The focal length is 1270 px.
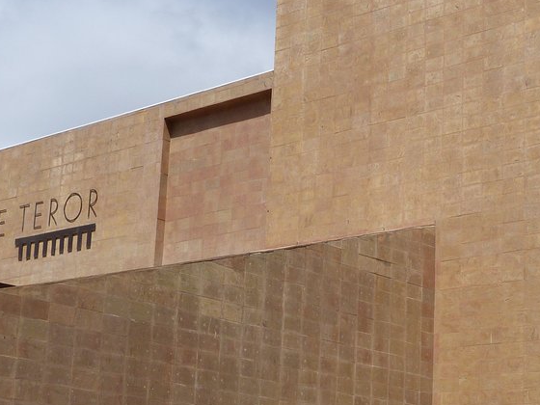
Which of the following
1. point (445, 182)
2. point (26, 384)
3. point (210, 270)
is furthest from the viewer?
point (445, 182)

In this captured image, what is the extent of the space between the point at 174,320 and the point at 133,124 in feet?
41.4

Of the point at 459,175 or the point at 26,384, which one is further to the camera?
the point at 459,175

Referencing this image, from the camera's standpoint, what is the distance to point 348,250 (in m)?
22.5

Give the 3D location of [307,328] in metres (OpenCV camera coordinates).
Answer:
(0.62, 2.12, 21.38)

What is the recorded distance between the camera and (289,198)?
85.7ft

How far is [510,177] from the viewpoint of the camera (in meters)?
22.8

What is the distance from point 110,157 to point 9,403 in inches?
604

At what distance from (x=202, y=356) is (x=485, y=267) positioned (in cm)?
605

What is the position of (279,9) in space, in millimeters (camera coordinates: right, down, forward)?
(204, -4132, 27453)

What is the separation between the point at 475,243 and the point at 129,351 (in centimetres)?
756

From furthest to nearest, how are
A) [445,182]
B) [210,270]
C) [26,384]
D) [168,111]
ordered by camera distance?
[168,111] > [445,182] > [210,270] > [26,384]

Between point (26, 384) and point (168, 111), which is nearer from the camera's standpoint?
point (26, 384)

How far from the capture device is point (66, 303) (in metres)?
17.7

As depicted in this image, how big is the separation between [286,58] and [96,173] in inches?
281

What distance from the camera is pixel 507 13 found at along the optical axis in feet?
77.5

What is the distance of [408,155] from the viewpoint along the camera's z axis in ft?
80.2

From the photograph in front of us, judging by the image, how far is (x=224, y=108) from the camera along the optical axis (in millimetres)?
28958

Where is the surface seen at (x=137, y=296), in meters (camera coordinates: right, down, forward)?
(-1.93, 1.38, 18.68)

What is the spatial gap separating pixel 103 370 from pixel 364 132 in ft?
30.0

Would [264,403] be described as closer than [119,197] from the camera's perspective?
Yes

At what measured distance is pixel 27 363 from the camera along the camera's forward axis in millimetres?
16982

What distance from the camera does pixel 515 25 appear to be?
23438 millimetres
